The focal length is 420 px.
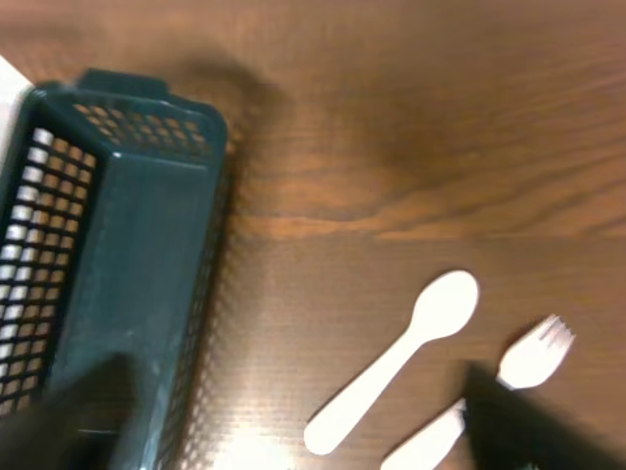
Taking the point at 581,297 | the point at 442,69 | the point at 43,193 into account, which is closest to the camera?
the point at 43,193

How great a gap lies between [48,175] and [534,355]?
0.339 m

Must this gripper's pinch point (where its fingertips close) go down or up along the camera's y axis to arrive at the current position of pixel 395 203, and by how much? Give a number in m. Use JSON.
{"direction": "up", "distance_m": 0.057}

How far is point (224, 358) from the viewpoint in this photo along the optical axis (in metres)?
0.298

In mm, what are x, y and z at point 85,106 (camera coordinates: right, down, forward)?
(-140, -79, 252)

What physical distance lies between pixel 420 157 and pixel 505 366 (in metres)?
0.154

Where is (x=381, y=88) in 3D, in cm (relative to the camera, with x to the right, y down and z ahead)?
(5.1, -11.1, 32.1)

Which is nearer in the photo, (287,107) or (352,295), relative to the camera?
(352,295)

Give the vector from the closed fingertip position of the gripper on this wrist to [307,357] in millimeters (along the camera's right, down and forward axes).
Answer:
(0, 51, 201)

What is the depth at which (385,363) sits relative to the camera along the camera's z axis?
29.3 cm

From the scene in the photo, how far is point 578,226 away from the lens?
30.1 centimetres

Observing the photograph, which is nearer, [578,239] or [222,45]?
[578,239]

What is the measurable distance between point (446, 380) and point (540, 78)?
8.99 inches

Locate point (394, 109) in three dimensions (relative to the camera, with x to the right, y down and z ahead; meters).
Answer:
(0.060, -0.094, 0.318)

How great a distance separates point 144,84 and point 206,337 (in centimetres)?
17.3

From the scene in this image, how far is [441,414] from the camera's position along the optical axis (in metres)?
0.287

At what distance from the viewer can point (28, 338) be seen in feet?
0.888

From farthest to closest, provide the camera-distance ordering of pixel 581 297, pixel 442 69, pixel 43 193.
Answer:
pixel 442 69 > pixel 581 297 > pixel 43 193

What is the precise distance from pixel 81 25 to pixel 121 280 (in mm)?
217

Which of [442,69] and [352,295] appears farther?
[442,69]

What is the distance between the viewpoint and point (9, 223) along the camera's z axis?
240mm

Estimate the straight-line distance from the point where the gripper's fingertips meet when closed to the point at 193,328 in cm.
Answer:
19.0

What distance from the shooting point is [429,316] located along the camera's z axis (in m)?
0.295

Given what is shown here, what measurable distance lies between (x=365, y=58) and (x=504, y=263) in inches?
7.17

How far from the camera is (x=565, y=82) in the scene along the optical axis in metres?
0.316

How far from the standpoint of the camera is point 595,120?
0.311 metres

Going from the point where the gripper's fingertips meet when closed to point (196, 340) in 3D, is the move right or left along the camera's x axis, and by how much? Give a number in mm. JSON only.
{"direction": "left", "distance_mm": 77}
